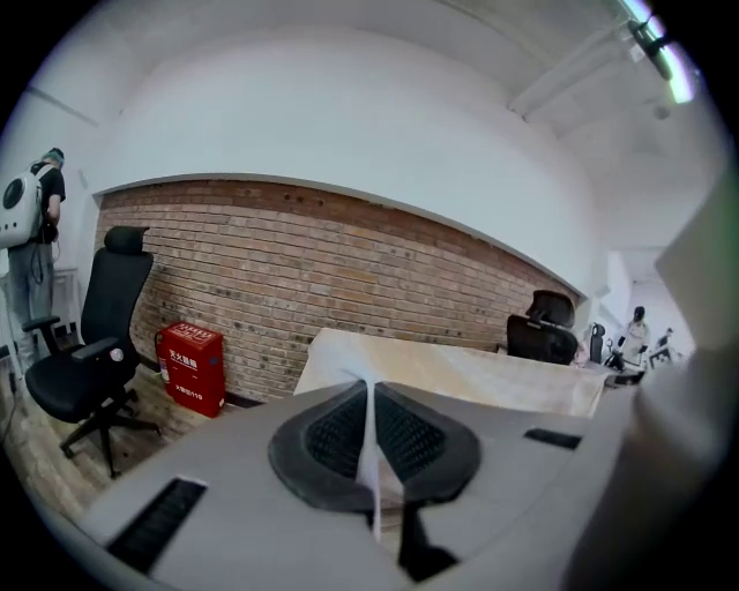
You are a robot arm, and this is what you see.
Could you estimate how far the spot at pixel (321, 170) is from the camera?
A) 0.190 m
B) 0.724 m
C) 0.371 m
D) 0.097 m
B
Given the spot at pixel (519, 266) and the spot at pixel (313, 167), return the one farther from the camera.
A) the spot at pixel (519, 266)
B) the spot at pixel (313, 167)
A
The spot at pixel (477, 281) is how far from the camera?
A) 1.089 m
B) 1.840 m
A
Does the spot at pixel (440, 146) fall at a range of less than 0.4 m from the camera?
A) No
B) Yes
A
